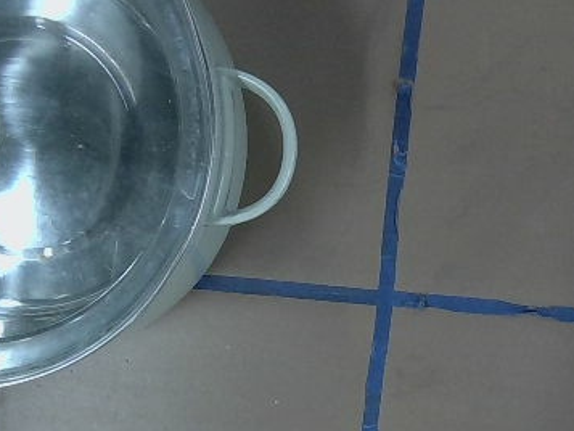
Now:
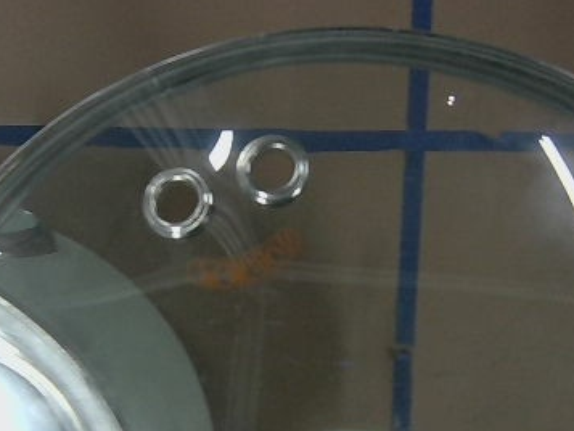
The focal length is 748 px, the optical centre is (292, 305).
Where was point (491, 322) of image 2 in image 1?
[482, 65]
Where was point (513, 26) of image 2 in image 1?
out of view
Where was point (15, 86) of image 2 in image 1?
out of view
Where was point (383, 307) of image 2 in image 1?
[391, 48]
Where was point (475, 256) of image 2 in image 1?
[472, 7]
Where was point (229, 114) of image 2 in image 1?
out of view
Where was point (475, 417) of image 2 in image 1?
[463, 147]
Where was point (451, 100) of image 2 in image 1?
out of view
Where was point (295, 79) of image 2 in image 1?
out of view
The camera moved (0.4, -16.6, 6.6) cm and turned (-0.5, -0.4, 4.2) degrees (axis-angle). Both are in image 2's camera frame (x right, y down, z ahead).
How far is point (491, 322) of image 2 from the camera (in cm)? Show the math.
In image 1: (482, 65)
Lens distortion: small
Corrected for the turn = (482, 65) rotated by (0.5, 0.4, -4.2) degrees = (470, 44)
Parallax in y = 44 - 322 = -278 px
Pixels from centre = 44 - 305 = -261 px
Depth = (focal length * move down - pixels from centre * move ahead) / parallax = (748 * (-16.6) - (-261) * 6.6) / (-278) = (-12416.8 - (-1722.6)) / (-278) = -10694.2 / (-278) = 38.5 cm
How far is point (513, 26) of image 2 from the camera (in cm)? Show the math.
In image 1: out of view, so can't triangulate
Depth ≈ 36.4 cm
